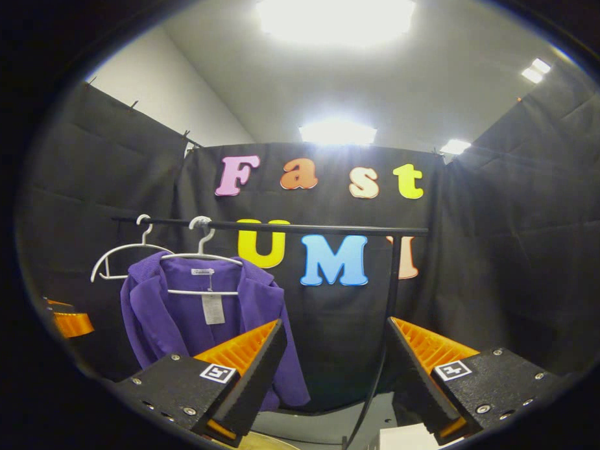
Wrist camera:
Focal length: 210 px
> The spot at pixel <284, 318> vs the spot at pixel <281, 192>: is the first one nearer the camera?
Yes.
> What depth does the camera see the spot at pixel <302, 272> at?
109.4cm.
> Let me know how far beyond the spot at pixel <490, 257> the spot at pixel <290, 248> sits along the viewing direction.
58.4cm.
